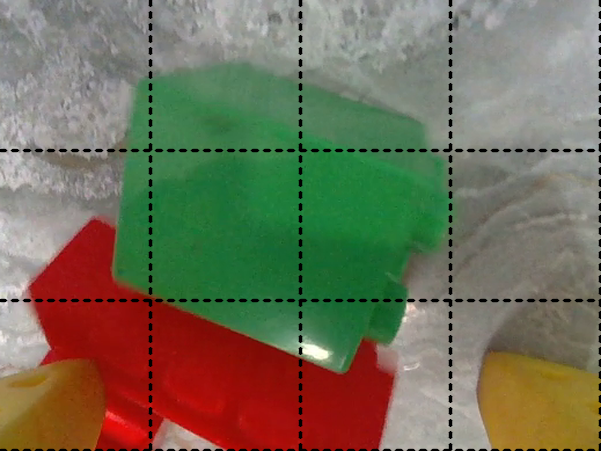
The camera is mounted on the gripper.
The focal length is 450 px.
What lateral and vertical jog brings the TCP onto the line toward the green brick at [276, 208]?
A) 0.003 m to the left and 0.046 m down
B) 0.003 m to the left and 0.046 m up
B
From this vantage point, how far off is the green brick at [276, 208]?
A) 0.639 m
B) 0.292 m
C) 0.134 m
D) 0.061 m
D
